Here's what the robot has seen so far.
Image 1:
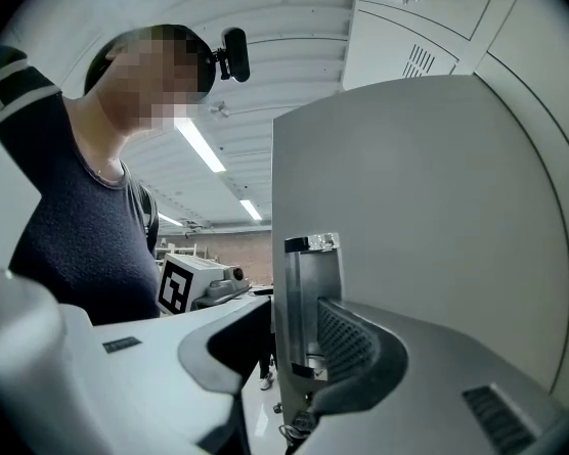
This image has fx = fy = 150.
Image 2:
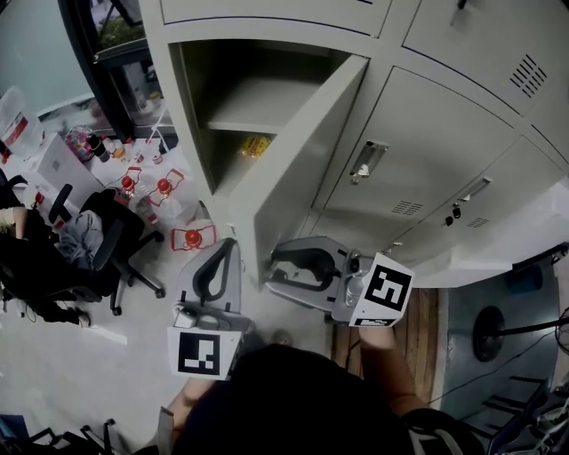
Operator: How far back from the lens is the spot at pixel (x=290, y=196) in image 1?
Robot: approx. 0.123 m
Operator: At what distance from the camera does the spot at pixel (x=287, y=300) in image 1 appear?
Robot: approx. 0.107 m
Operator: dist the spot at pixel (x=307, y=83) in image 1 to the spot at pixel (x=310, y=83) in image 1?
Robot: approx. 0.032 m
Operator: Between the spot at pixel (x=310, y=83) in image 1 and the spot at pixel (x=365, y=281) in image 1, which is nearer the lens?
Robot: the spot at pixel (x=365, y=281) in image 1
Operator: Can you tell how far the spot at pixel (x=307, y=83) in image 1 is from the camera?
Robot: approx. 1.193 m
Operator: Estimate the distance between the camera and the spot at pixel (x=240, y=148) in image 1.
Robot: approx. 2.112 m
